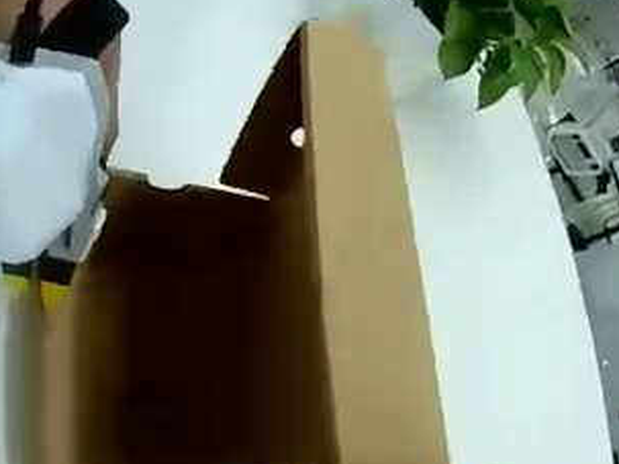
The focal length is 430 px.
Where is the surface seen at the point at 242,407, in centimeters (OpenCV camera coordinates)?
(-5.3, 12.7, 29.7)

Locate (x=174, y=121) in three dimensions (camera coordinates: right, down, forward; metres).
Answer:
(-0.139, -0.114, 0.416)

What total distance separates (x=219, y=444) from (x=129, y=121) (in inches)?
11.92

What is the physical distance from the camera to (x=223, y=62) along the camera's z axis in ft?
1.597

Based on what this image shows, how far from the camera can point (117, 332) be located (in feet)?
0.996

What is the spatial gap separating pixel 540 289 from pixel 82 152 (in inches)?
29.04

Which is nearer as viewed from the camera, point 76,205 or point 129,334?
point 76,205

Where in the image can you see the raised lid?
(360, 385)

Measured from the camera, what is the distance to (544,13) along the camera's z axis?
19.21 inches

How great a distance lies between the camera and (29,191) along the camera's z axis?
0.132m

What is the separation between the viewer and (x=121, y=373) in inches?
11.47

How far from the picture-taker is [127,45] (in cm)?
41.9

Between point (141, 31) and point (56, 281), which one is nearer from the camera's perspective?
point (56, 281)

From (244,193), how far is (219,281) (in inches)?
3.69

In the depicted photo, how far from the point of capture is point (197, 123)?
0.430 metres

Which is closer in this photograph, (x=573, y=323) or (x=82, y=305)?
(x=82, y=305)

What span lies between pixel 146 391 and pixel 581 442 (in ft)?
2.336

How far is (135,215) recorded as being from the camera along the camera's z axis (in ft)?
0.988
